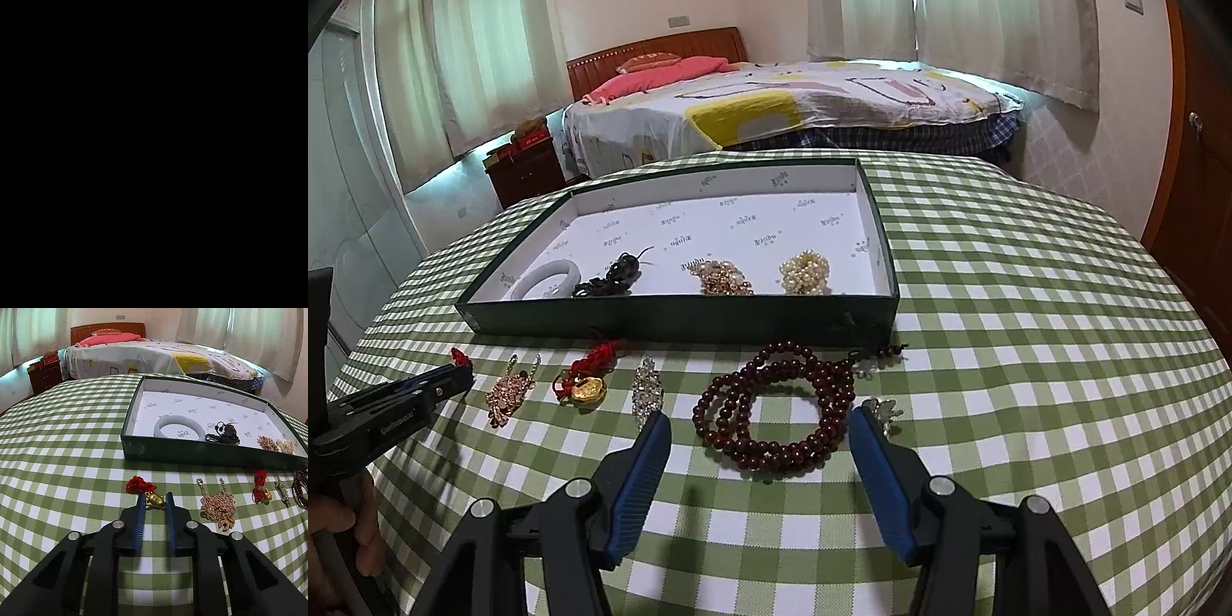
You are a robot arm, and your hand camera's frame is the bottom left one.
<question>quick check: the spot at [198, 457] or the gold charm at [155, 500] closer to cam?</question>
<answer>The gold charm at [155, 500].</answer>
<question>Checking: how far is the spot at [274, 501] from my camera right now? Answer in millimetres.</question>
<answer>Approximately 130 mm.</answer>
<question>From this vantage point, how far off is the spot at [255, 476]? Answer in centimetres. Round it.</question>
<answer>Approximately 15 cm.</answer>
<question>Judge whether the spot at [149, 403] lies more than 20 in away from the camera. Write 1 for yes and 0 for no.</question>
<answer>0</answer>
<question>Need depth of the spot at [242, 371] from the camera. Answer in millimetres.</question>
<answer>Approximately 839 mm.</answer>
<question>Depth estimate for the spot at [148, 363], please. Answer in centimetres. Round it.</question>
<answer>Approximately 49 cm.</answer>
